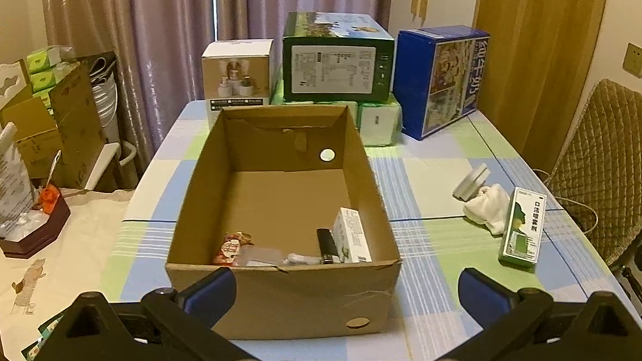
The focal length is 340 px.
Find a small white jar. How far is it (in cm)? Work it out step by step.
Position in the image: (469, 184)
Edges: (457, 200), (488, 167)
Apparent span = sqrt((488 - 457)**2 + (200 - 167)**2) = 45 px
True span ~ 7.9 cm
Distance = focal length * true span / apparent span = 340 * 7.9 / 45 = 59.7 cm
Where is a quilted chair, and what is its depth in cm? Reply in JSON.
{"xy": [622, 168], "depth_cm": 75.5}
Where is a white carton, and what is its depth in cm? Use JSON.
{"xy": [353, 234], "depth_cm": 43.0}
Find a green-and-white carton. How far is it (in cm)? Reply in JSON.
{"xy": [524, 227], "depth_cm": 45.6}
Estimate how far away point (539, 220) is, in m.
0.457
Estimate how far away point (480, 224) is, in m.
0.531
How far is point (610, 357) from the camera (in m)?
0.050
